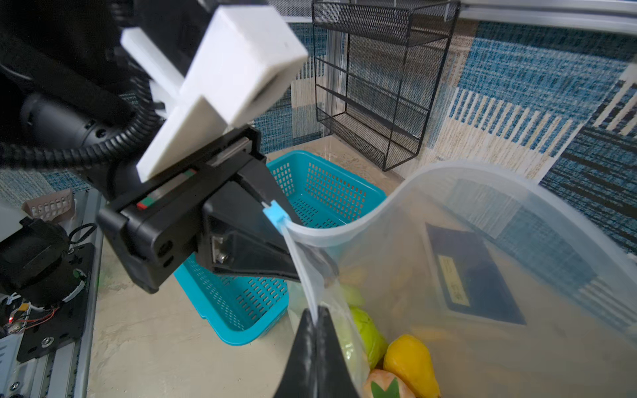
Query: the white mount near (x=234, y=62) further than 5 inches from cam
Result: No.
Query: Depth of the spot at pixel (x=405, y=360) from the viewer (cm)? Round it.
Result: ~25 centimeters.
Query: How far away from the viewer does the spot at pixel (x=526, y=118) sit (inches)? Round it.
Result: ~16 inches.
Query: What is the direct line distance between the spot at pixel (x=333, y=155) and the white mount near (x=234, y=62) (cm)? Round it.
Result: ~70 centimeters.
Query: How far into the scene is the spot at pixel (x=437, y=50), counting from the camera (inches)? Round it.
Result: ~20 inches.
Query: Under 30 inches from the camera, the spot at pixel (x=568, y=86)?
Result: Yes.
